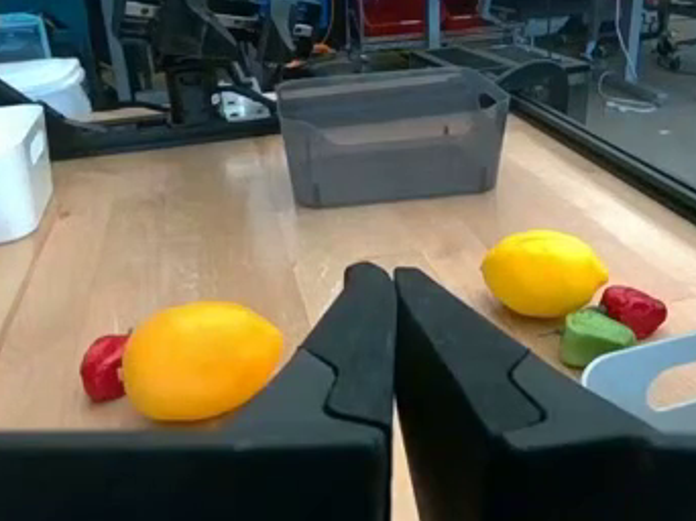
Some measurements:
1. Placing a thin print of this photo face up on a lightbox and looking down, which side would the red berry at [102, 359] appear on: left or right?
[A] right
[B] left
[B] left
2. If you stood in front of the camera facing into its lens, which hand would be on the side of the red berry: left or right?
[A] right
[B] left
[A] right
